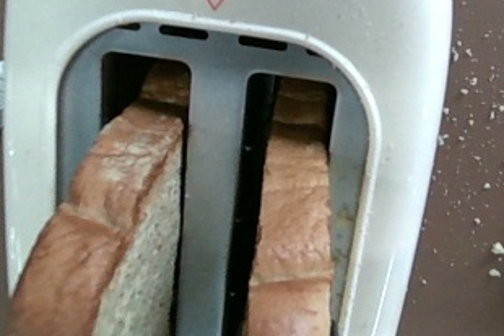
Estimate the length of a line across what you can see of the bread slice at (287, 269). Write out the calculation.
True span ~ 1.8 cm
Edge pixels: (252, 266), (331, 273)
Span in pixels = sqrt((331 - 252)**2 + (273 - 266)**2) = 79 px
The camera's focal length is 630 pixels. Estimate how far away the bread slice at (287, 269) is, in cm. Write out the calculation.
Distance = focal length * true span / span in pixels = 630 * 1.8 / 79 = 14.4 cm
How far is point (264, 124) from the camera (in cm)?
19.0
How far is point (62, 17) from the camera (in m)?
0.168
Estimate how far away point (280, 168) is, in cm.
16.9
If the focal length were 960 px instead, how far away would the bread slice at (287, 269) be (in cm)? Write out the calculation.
Distance = focal length * true span / span in pixels = 960 * 1.8 / 79 = 21.9 cm
